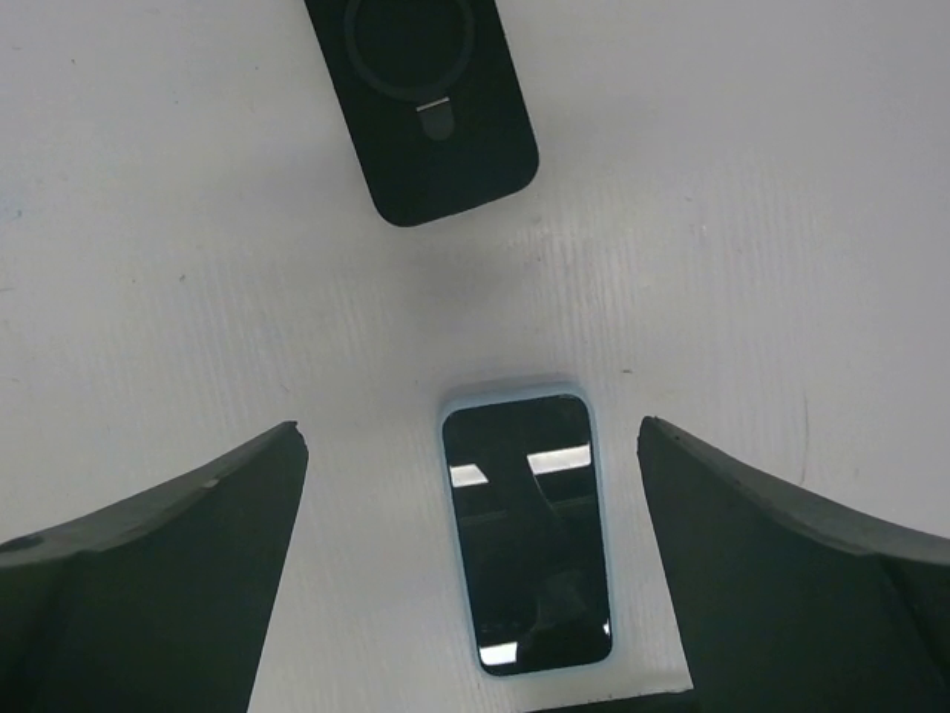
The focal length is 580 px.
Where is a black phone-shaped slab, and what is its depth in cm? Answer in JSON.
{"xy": [423, 75], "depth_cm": 24.3}
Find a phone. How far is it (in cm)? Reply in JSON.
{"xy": [520, 449], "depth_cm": 27.2}
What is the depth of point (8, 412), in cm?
28.0
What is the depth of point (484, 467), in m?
0.273
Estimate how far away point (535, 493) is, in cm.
27.6
